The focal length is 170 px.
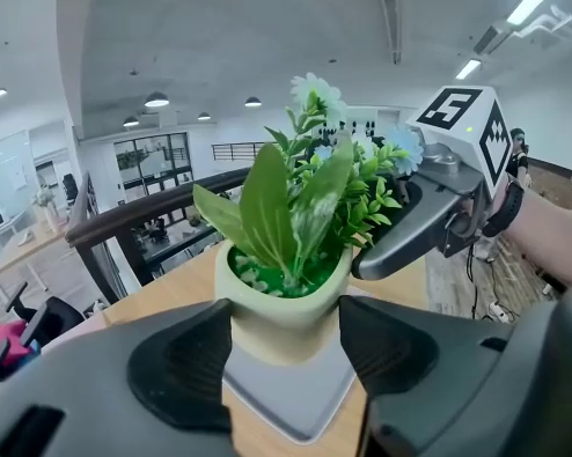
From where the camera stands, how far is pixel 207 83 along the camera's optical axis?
445.6cm

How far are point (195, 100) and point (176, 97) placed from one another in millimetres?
776

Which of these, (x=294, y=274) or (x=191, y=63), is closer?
(x=294, y=274)

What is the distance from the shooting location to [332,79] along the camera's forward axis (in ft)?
13.790

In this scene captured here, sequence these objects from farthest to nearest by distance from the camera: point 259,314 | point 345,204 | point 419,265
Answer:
point 419,265 > point 345,204 > point 259,314

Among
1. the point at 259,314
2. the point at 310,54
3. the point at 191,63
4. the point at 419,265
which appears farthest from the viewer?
the point at 310,54

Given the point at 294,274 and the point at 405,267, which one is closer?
the point at 294,274

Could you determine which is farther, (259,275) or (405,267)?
(405,267)

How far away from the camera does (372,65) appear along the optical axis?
3.465 meters

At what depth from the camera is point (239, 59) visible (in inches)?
134.12

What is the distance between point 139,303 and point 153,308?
0.062 metres

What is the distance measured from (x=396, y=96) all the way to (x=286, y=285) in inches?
241.65

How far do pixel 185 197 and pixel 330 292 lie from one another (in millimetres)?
694

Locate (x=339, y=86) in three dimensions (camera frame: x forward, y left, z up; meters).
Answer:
(4.281, -1.698, 4.358)

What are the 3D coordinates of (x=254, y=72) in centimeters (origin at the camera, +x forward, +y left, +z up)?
(431.2, 100.6, 499.6)

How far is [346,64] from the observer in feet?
12.252

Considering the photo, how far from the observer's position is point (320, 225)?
10.3cm

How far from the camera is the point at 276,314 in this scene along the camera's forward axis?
84 millimetres

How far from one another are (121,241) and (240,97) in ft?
23.778

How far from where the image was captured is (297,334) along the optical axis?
0.306 ft

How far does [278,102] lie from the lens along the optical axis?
205.11 inches

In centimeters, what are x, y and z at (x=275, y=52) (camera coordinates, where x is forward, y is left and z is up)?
(330.3, 26.4, 461.0)

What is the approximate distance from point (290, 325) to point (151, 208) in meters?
0.649
